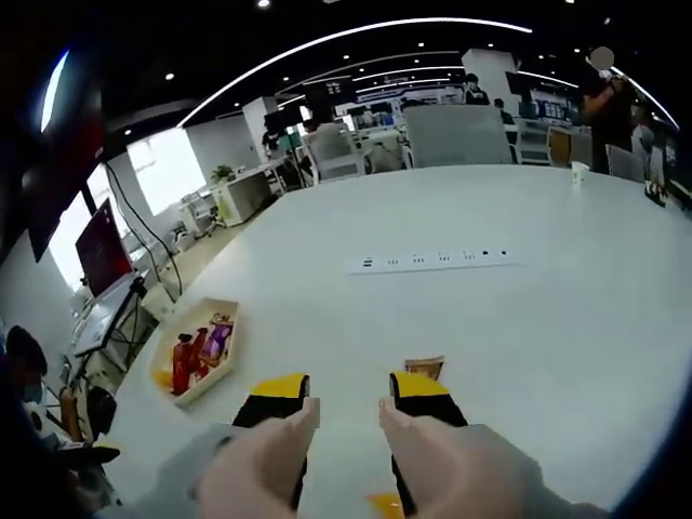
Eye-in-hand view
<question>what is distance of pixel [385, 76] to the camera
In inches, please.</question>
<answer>Pixel [385, 76] is at a depth of 173.0 in.</answer>
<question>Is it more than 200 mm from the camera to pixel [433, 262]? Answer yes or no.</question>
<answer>Yes.</answer>
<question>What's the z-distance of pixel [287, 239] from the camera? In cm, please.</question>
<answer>Seen from the camera, pixel [287, 239] lies at a depth of 56.2 cm.</answer>
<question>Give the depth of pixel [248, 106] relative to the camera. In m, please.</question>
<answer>The distance between the lens and pixel [248, 106] is 4.491 m.</answer>
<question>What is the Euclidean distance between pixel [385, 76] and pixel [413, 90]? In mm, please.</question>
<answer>The 3D distance between pixel [385, 76] and pixel [413, 90] comes to 842 mm.</answer>
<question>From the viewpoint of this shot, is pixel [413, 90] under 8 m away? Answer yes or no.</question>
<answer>Yes.</answer>
